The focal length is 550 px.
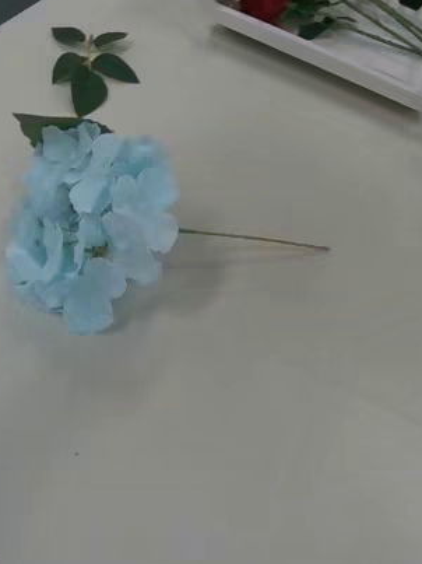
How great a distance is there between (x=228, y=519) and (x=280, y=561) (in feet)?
0.144

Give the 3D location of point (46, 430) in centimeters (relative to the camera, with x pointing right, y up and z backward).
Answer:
(-11.5, -10.5, -39.2)

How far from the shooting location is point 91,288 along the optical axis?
42.3 cm

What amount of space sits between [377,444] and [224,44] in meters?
0.543

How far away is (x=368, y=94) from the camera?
715 mm

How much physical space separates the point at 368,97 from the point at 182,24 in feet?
0.862

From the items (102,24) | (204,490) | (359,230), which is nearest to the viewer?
(204,490)

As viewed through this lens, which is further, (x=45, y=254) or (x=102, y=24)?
(x=102, y=24)

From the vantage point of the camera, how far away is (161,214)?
407 mm

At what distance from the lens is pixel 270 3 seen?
701 mm

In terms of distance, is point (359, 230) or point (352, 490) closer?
point (352, 490)

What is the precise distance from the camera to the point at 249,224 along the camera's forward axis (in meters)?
0.541

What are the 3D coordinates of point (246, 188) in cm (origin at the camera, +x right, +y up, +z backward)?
(3.7, 9.7, -56.9)

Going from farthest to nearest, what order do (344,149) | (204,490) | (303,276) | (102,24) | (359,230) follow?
(102,24) → (344,149) → (359,230) → (303,276) → (204,490)

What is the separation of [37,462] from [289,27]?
25.89 inches

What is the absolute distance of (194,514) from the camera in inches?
14.69

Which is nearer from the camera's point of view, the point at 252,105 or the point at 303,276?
the point at 303,276

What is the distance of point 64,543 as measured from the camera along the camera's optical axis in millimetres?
351

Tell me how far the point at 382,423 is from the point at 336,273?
5.94 inches

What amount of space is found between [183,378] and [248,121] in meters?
0.338

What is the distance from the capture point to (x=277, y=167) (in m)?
0.597

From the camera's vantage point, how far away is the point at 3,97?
0.586m

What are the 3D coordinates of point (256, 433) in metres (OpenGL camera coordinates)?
(0.035, -0.115, -0.415)
